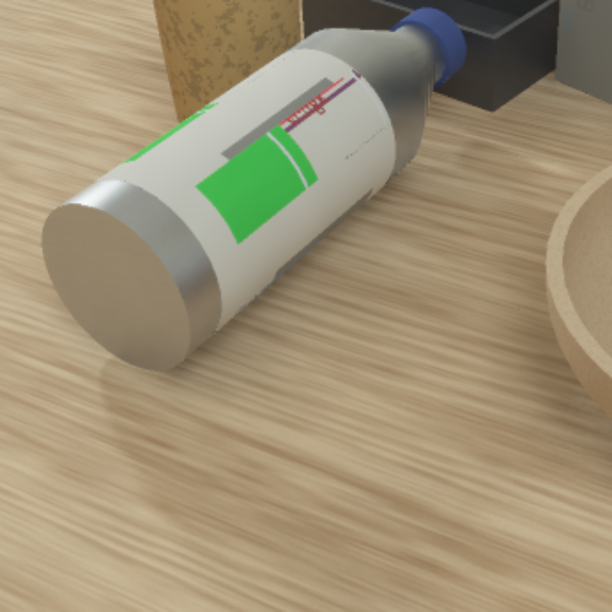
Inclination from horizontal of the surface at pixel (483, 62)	90°
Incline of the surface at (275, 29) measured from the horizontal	88°
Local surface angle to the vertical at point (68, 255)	0°
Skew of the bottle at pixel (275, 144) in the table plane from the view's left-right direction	54°
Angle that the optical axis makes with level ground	38°
